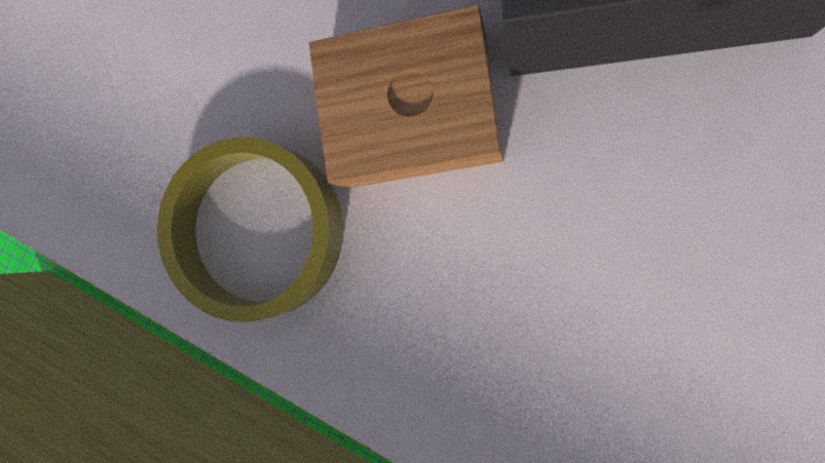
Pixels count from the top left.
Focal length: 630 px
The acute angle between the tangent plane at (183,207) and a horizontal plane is 90°.
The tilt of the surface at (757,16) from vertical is 0°.
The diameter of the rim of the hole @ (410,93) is 21 mm.
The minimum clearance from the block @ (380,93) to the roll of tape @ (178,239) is 7 mm.
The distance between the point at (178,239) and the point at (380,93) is 130 mm.
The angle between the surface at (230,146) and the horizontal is 0°.
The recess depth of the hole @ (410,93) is 4 mm.
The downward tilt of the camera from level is 79°.
